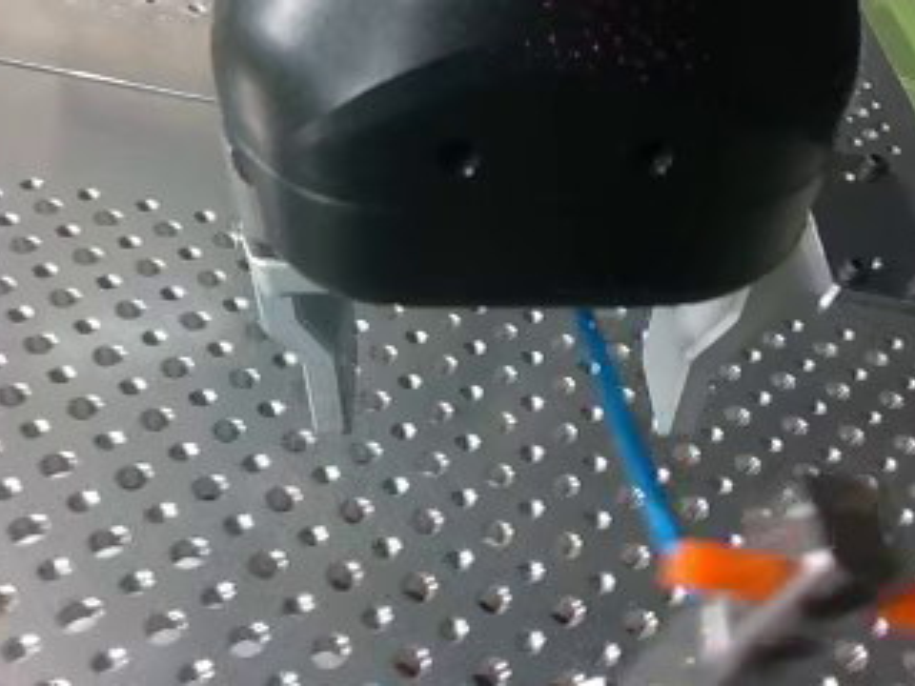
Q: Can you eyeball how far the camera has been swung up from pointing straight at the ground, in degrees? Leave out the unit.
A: 44
